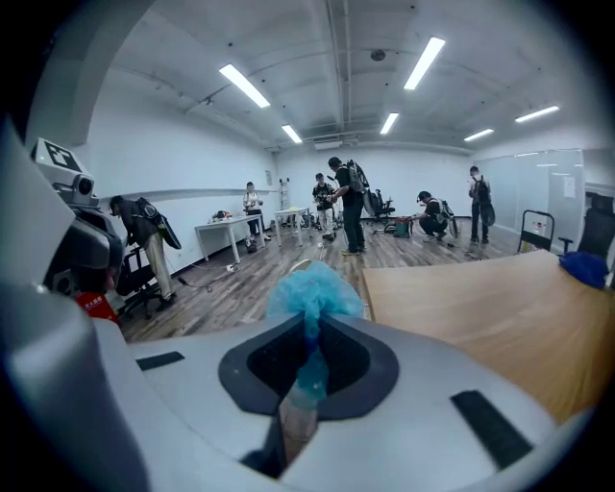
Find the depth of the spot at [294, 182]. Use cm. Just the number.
555.9
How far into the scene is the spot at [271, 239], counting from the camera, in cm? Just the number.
388.9
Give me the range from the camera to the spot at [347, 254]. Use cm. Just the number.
239.5
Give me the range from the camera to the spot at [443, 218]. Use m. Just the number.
2.267
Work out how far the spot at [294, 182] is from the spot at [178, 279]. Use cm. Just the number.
513.7
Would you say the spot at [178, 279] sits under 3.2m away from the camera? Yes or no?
yes
